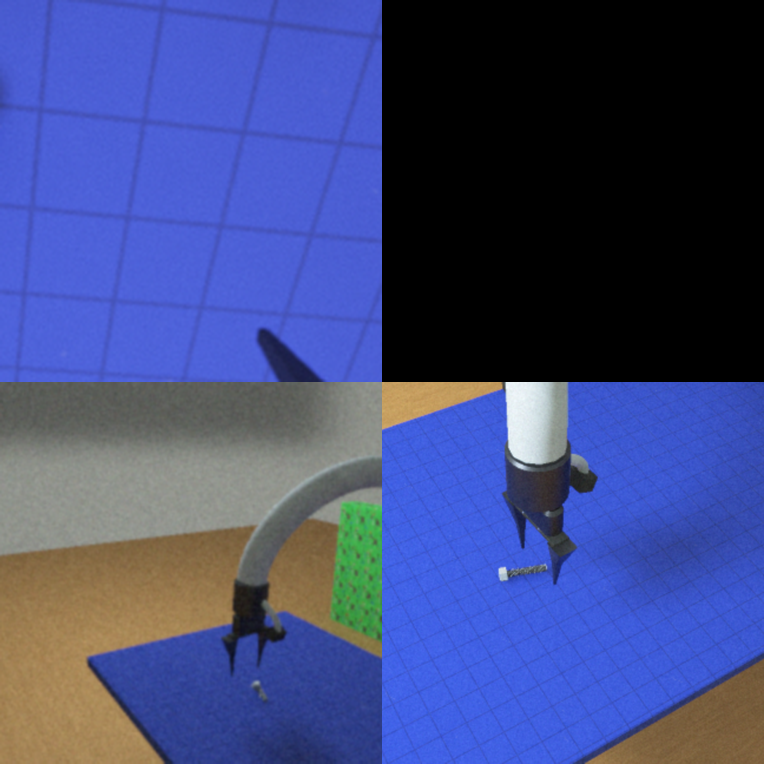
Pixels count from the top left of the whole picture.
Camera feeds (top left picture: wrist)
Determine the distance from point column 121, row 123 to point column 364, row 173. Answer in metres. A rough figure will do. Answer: Roughly 0.09 metres.
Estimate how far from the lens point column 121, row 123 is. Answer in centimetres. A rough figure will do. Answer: Looks like 18 centimetres.
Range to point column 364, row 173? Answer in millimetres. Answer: It's roughly 208 millimetres from the lens.
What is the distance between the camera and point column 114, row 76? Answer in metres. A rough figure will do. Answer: Somewhere near 0.17 metres.
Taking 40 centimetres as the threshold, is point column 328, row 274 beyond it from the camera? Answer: No.
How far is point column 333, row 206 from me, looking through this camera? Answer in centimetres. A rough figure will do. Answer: It's roughly 21 centimetres from the lens.
